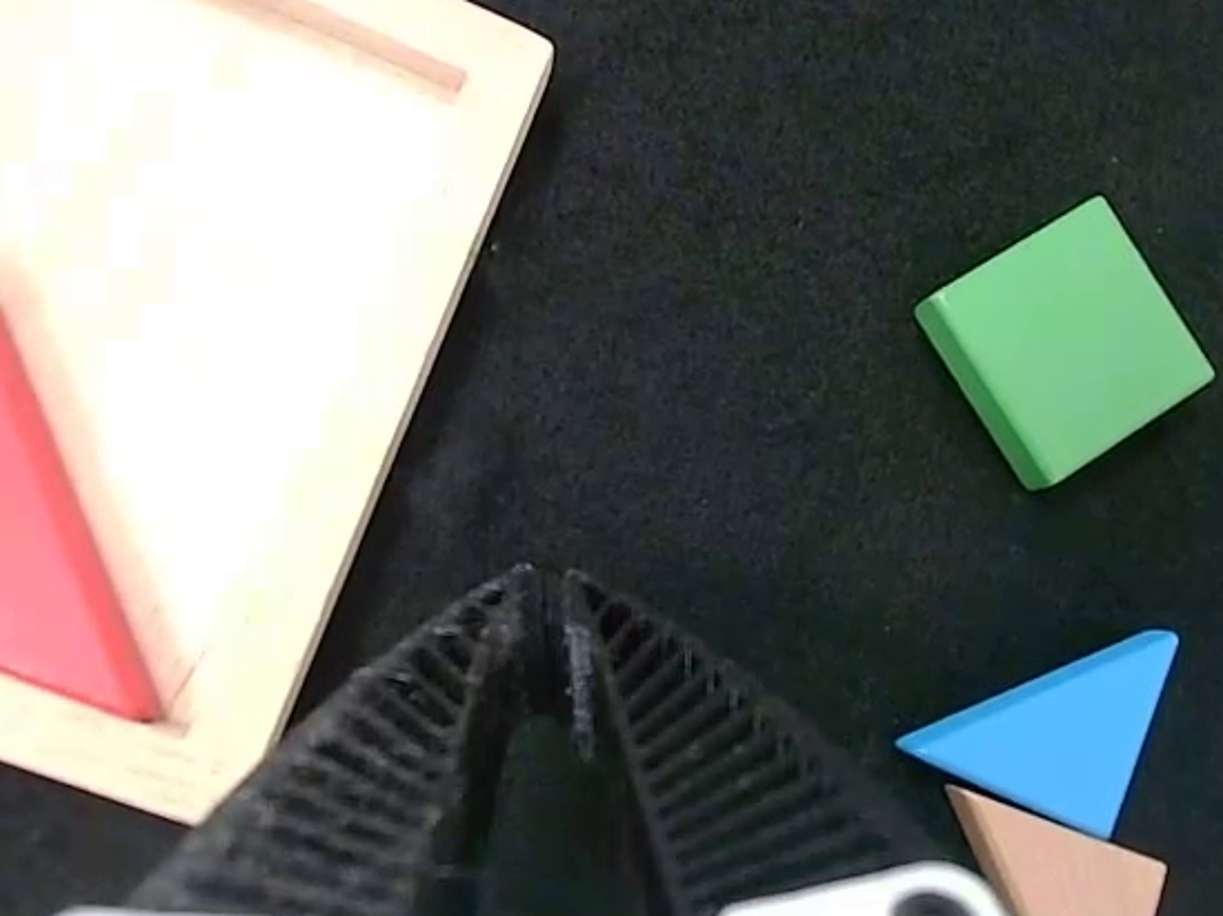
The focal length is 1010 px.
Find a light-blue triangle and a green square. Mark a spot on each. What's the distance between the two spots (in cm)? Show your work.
Light-blue triangle: pixel (1052, 743), depth ≈ 15.4 cm
Green square: pixel (1064, 339), depth ≈ 16.2 cm
Gap in the image plane ≈ 6.3 cm
Depth gap = 16.2 − 15.4 = 0.8 cm
Distance = √(gap in the image plane² + depth gap²) = √(6.3² + 0.8²) = 6.4 cm
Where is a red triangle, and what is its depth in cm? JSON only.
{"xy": [25, 605], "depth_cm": 13.4}
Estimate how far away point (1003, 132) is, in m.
0.176
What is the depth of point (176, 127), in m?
0.151
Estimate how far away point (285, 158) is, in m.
0.153
